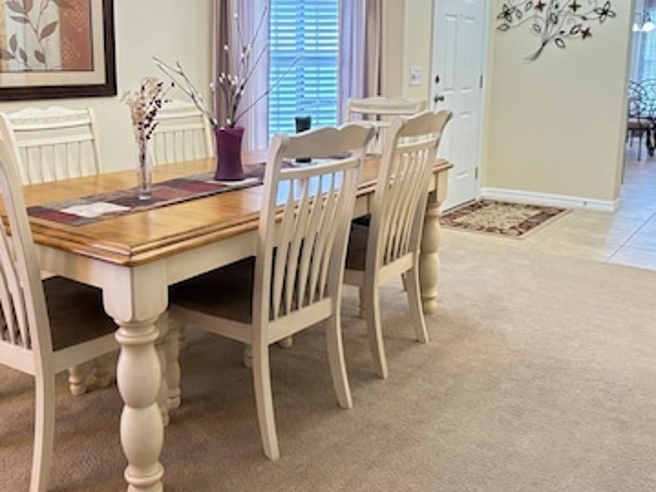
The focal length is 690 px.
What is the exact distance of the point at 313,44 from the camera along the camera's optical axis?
4534 millimetres

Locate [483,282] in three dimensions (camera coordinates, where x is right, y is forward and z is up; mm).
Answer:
(829, 3771, -189)

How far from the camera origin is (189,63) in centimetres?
422

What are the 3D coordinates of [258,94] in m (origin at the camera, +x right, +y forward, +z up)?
(-0.47, 4.50, 1.01)

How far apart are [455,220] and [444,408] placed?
287 cm

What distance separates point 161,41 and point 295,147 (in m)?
2.52

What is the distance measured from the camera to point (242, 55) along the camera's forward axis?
4.26 m

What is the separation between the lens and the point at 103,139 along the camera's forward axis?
12.3 feet

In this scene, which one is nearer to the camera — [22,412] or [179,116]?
[22,412]

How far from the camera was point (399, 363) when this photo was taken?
9.12 ft

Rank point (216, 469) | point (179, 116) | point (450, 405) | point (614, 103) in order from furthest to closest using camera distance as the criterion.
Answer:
1. point (614, 103)
2. point (179, 116)
3. point (450, 405)
4. point (216, 469)

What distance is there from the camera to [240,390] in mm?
2544

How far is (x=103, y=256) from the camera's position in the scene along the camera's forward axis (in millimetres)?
1680

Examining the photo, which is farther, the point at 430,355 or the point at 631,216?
the point at 631,216

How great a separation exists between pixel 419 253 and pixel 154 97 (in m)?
1.47

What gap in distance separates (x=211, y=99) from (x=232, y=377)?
235 centimetres

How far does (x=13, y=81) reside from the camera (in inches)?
127

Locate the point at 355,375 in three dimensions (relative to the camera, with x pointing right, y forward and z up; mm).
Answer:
(100, 2666, -488)

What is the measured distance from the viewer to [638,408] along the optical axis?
247cm

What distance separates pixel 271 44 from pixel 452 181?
6.10ft

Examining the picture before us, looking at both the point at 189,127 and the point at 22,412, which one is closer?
the point at 22,412

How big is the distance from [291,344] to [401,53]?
91.0 inches

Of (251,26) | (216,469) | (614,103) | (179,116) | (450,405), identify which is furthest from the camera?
(614,103)
